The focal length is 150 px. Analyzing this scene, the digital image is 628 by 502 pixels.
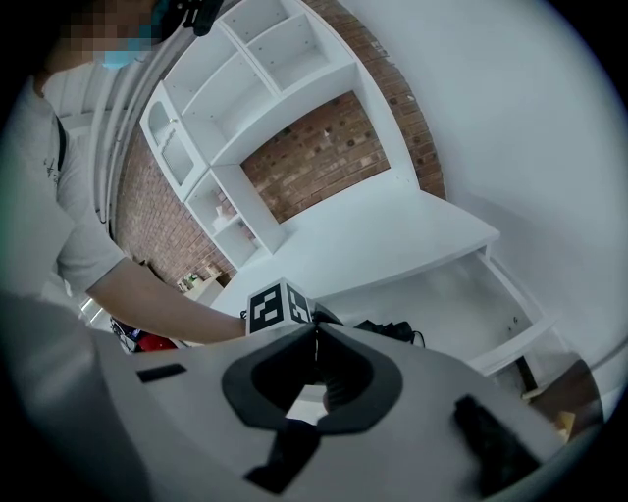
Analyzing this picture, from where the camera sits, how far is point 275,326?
0.145m

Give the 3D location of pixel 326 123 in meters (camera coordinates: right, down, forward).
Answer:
(0.048, -0.665, 0.630)

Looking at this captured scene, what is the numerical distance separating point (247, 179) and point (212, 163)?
23.8 centimetres

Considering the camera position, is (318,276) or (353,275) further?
(318,276)

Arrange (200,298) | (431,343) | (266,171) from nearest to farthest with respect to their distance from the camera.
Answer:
(431,343) → (266,171) → (200,298)

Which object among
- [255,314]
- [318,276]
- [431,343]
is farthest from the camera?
[318,276]

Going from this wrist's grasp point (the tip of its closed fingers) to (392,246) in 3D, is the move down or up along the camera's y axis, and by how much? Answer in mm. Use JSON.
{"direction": "up", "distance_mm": 61}

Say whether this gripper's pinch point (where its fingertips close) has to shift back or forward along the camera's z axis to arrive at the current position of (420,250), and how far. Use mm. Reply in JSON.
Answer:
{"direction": "forward", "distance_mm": 153}

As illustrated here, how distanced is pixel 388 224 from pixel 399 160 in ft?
1.037

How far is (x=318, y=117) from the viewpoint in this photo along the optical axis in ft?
2.025

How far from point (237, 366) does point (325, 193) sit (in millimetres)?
883

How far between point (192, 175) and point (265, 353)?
32.68 inches

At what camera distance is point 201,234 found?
1.111 metres

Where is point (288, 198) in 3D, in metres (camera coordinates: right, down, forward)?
(-0.174, -0.321, 0.880)

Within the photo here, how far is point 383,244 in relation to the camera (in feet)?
1.129

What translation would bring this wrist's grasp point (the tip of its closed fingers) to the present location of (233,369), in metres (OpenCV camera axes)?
(-0.027, -0.004, -0.061)

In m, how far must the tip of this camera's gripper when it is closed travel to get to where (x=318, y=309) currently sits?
0.185

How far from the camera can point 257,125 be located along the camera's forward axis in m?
0.455

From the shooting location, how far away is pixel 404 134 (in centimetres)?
60.1

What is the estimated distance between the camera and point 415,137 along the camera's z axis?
59.5 cm

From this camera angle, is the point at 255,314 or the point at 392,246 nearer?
the point at 255,314

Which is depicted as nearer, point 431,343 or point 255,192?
point 431,343

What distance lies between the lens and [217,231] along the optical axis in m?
0.695

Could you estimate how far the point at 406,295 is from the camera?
1.094 ft

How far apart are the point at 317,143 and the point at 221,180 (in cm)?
52.3

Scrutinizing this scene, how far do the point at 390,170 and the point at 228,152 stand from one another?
0.756 metres

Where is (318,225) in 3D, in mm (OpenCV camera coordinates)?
(7, -119, 719)
